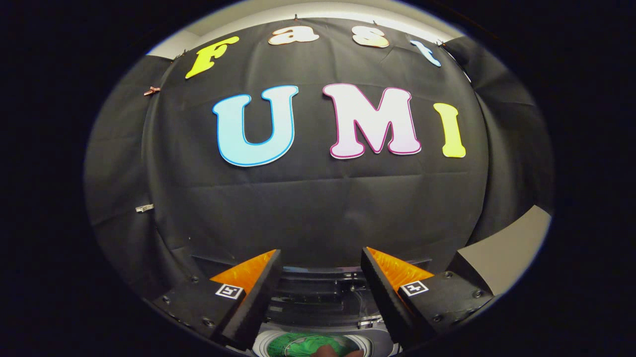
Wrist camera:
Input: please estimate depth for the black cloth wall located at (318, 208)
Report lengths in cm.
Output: 52.6 centimetres
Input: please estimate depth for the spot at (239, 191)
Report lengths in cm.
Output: 49.3 centimetres
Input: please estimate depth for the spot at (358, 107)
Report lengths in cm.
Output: 49.2 centimetres
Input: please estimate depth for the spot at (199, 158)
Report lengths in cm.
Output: 46.0 centimetres
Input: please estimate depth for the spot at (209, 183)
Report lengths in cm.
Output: 47.7 centimetres
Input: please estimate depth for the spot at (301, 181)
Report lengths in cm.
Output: 50.9 centimetres
